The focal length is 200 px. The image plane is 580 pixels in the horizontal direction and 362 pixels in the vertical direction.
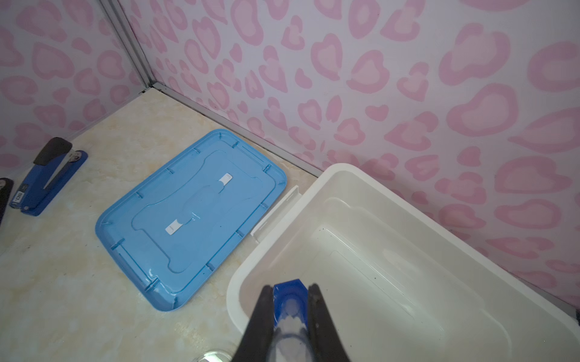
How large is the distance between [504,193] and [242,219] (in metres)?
0.456

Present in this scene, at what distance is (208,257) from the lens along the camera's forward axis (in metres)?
0.383

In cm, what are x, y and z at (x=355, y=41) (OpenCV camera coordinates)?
(9.7, -19.1, 29.5)

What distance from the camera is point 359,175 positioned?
29.1 centimetres

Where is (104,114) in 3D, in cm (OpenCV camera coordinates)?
(-55.0, -19.0, 60.8)

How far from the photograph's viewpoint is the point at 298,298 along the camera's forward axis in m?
0.088

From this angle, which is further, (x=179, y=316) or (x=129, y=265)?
(x=129, y=265)

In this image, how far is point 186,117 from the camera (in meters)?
0.563

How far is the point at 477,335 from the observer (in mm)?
287

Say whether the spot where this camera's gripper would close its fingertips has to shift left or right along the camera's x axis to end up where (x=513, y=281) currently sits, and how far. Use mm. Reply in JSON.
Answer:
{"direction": "right", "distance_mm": 260}

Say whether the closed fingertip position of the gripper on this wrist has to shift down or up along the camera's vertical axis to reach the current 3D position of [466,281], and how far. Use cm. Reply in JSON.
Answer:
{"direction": "down", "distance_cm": 7.4}

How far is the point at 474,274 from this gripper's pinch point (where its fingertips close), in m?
0.290

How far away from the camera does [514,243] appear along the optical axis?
14.81 inches

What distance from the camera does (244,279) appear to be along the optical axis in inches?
8.58

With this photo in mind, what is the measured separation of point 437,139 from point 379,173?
0.421ft

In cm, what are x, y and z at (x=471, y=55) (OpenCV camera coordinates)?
(21.7, -14.1, 24.1)

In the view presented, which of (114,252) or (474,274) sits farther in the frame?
(114,252)

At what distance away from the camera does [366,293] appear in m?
0.371

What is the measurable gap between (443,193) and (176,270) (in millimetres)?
515

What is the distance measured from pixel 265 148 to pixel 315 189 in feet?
1.009

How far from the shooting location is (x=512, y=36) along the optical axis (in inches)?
8.47

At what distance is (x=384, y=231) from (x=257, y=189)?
267 millimetres

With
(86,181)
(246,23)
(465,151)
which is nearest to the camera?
(465,151)

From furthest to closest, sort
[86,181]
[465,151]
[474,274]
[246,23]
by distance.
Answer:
[86,181], [246,23], [465,151], [474,274]

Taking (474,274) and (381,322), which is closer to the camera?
(474,274)

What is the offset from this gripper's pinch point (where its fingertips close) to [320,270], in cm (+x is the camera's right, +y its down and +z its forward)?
(6.1, 10.7, 29.2)

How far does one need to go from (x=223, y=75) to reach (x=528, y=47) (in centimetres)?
49.6
